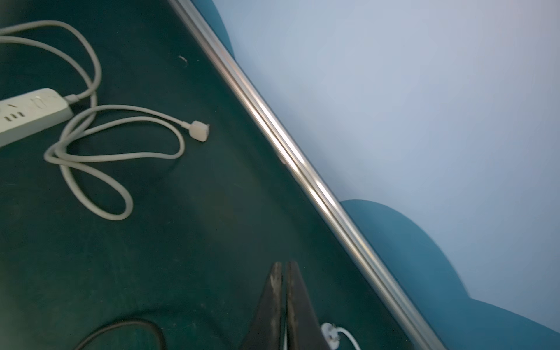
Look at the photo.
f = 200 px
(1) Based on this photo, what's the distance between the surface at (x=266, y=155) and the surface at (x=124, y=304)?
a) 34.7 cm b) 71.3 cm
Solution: a
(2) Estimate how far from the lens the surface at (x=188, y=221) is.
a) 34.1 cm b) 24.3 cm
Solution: a
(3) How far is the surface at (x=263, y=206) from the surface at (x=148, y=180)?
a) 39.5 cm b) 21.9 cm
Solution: b
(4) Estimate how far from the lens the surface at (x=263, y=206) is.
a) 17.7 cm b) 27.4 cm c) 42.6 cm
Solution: c
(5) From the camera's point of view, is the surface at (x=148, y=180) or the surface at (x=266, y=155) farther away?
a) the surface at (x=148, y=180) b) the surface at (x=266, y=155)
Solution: b
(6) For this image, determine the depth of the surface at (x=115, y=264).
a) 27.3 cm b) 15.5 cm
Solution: a
